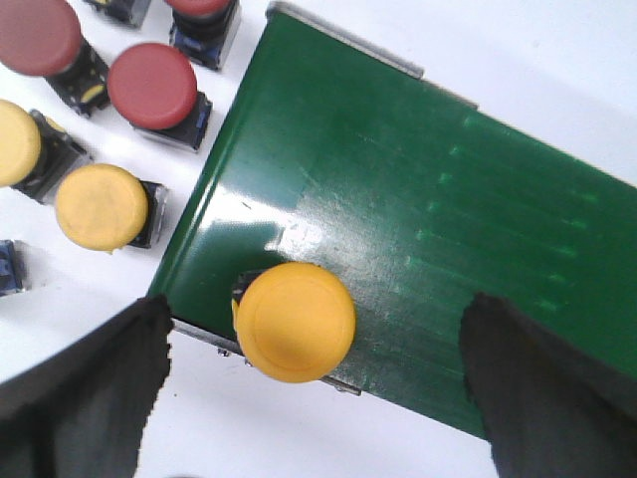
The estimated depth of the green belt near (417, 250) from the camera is 23.9 cm.
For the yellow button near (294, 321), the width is 4.5 cm.
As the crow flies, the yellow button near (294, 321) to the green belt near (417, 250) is 9.0 cm.
